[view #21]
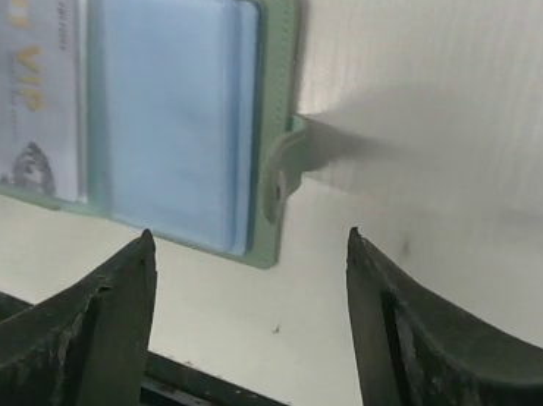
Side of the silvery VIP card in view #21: left.
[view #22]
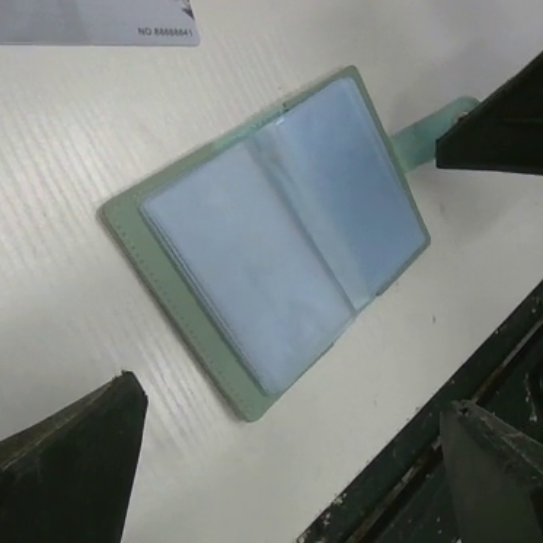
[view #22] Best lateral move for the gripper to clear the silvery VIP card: right.
